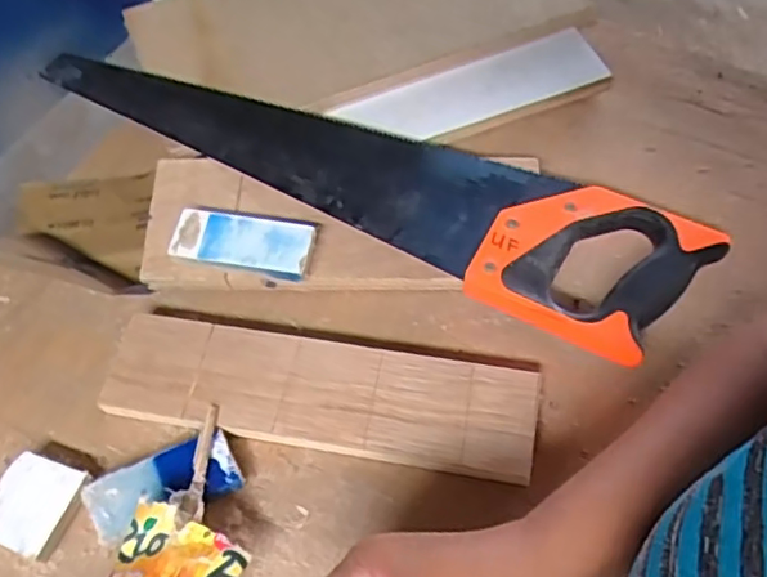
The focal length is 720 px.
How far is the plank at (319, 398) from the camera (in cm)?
47.0
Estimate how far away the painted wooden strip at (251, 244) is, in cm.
49.4
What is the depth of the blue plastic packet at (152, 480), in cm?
44.2
